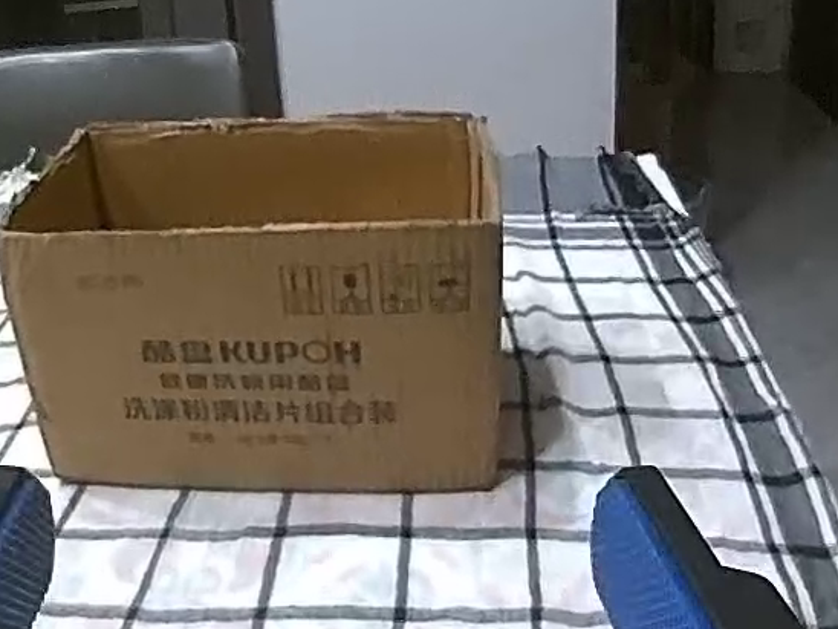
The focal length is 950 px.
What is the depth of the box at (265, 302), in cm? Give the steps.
True size ~ 22.9 cm
Opposite edges: (6, 302), (499, 302)
Size in the image = 499 - 6 = 493 px
Distance from the camera = focal length * true size / size in the image = 950 * 22.9 / 493 = 44.1 cm
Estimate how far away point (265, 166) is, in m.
0.545
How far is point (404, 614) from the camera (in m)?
0.387
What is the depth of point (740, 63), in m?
3.432
